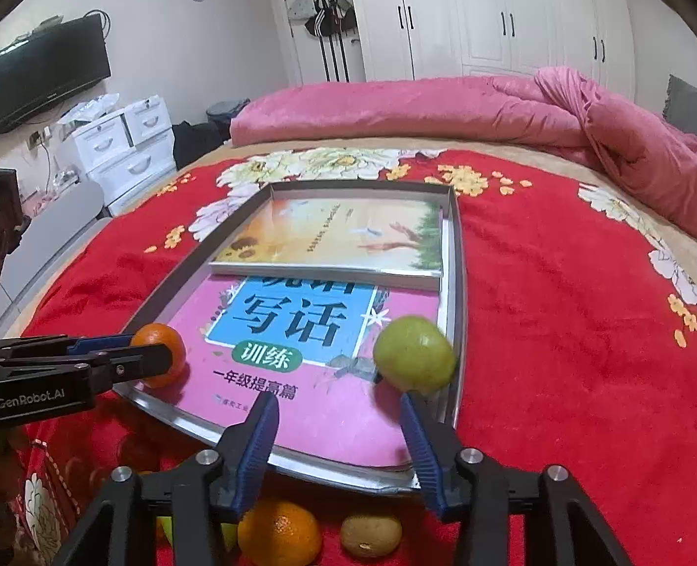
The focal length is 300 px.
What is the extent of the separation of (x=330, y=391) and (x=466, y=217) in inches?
8.98

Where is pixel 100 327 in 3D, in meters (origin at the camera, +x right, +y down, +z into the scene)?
(-0.264, 0.038, 0.239)

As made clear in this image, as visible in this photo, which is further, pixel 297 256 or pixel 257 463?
pixel 297 256

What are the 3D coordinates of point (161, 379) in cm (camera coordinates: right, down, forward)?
(-11.7, 5.7, 15.6)

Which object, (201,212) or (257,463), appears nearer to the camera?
(257,463)

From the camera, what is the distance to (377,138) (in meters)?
0.62

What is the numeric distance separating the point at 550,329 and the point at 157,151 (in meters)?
1.69

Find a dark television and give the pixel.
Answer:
(44,74)

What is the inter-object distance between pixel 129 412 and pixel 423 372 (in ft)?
0.65

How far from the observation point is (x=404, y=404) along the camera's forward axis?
4.22 inches

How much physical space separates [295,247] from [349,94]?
631mm

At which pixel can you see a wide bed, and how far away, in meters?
[567,369], 0.149 meters

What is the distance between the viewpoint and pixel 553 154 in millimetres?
517

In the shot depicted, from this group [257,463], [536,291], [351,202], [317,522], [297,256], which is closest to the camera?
[257,463]

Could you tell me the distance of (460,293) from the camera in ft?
0.60

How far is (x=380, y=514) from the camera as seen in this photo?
98 millimetres

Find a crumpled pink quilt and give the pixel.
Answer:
(444, 107)

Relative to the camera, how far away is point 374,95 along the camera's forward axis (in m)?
0.65

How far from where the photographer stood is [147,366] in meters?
0.14

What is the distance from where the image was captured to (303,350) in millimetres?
187
